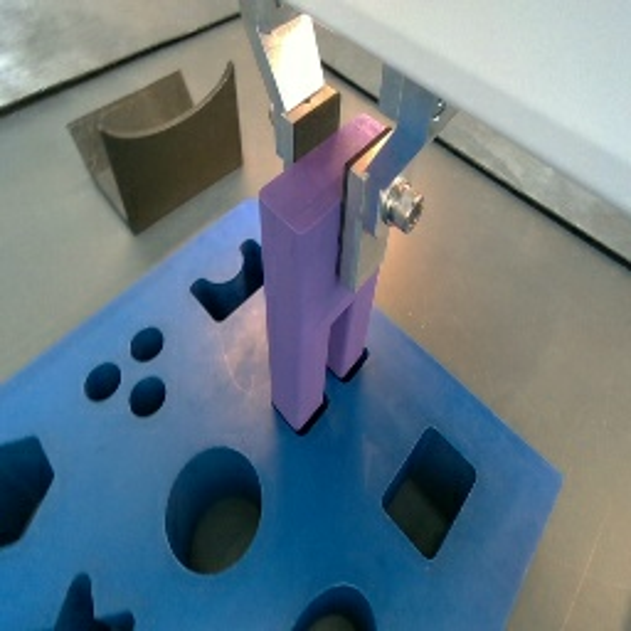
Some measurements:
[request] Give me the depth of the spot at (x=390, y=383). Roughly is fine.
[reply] 207mm
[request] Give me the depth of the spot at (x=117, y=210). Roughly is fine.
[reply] 350mm
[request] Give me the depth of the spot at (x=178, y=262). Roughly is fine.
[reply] 249mm
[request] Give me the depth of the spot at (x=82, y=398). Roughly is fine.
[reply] 199mm
